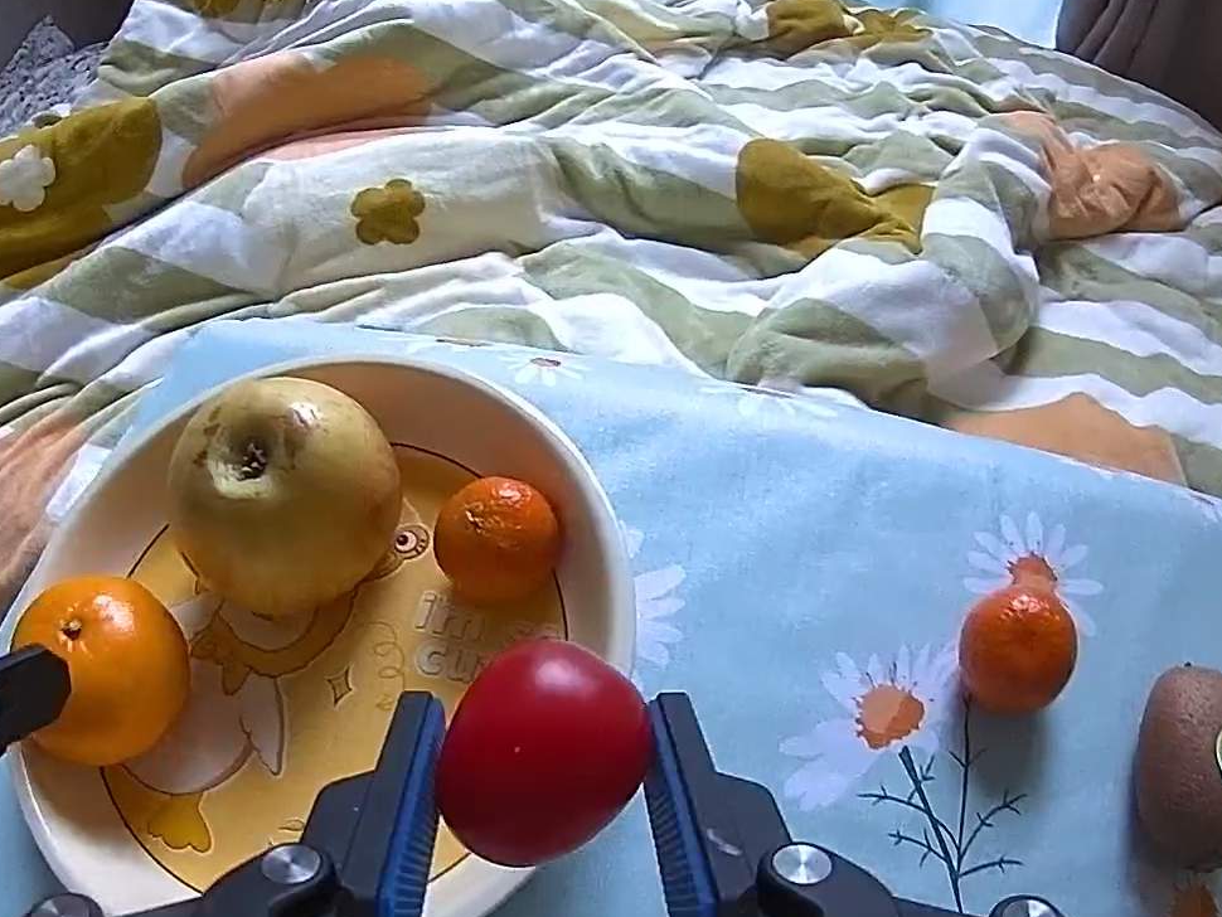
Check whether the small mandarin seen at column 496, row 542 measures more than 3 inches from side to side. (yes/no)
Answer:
no
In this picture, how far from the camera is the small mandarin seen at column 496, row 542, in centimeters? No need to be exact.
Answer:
21 centimeters
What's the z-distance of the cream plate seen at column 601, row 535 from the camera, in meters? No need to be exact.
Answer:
0.21 meters
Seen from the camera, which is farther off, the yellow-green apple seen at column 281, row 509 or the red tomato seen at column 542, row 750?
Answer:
the yellow-green apple
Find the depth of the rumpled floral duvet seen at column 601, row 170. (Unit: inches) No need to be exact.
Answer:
24 inches
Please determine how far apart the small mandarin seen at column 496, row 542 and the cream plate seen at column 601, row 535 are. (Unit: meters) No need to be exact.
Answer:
0.03 meters
